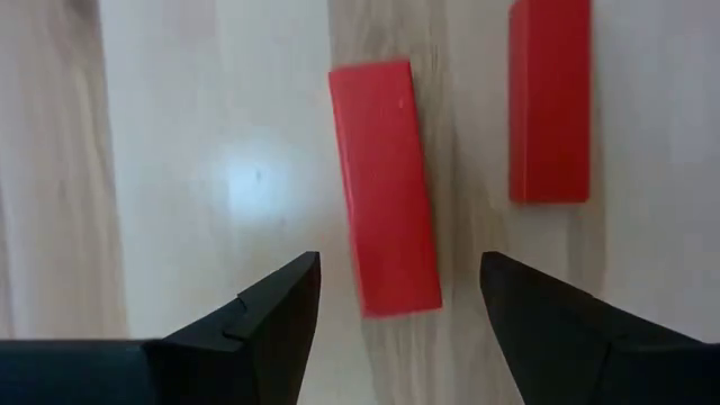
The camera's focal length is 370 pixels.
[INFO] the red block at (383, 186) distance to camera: 4.9 in
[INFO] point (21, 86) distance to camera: 5.4 in
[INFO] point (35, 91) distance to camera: 5.4 in
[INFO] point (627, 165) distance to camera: 5.9 in
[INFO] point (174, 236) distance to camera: 5.6 in
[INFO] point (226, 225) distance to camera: 5.6 in
